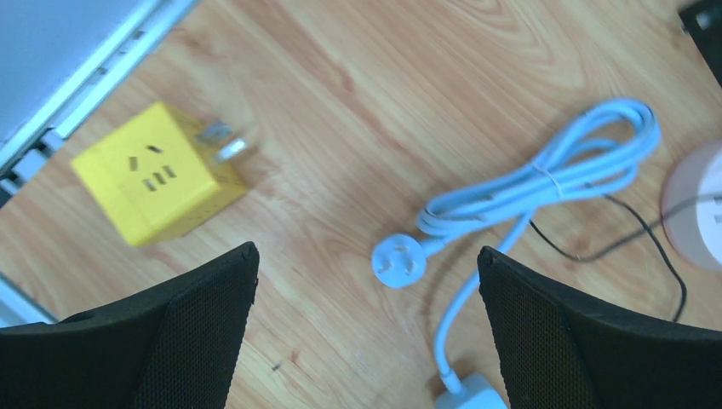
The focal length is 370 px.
depth check: the point at (555,35) beyond the point at (497,198)?
Answer:
yes
How much distance separates the camera from the point at (82,295)? Roughly is fine. Use a full sentence.
Answer:
From the look of it, the point at (82,295) is 25 cm from the camera.
Which is further into the scene, the point at (222,392) or the point at (349,381)? Use a full sentence.
Answer:
Depth comparison of the point at (222,392) and the point at (349,381): the farther is the point at (349,381).
Farther one, the point at (240,307) or the point at (85,322)? Use a full sentence.
Answer:
Comparing the point at (240,307) with the point at (85,322), the object at greater depth is the point at (240,307).
need distance the point at (85,322) to the point at (82,295)
Roughly is fine. Use a full sentence.
Answer:
From the point at (85,322) to the point at (82,295) it is 23 cm.
